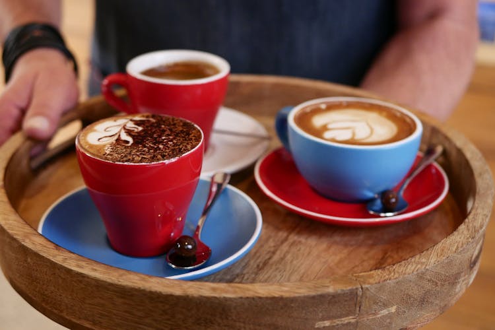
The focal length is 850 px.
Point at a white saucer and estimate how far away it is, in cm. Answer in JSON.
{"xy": [233, 144], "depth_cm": 70.0}
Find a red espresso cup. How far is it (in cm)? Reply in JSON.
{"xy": [140, 183], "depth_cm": 51.8}
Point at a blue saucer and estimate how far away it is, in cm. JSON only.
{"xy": [216, 232], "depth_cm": 56.9}
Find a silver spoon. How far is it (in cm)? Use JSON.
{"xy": [194, 244], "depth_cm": 53.5}
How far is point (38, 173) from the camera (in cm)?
66.9
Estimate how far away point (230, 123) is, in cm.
74.3
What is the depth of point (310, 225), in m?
0.598
